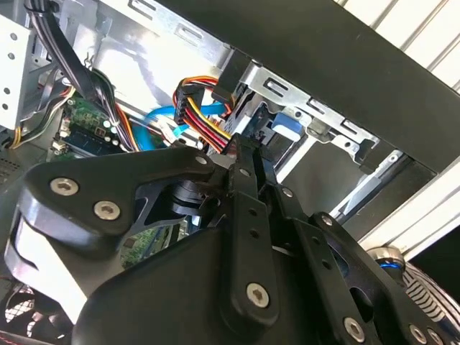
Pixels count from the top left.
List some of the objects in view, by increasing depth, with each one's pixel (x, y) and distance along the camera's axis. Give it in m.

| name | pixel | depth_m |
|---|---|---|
| blue plastic latch | [282, 124] | 0.156 |
| black cable bundle | [48, 30] | 0.162 |
| green circuit board | [80, 112] | 0.313 |
| green circuit board | [133, 251] | 0.434 |

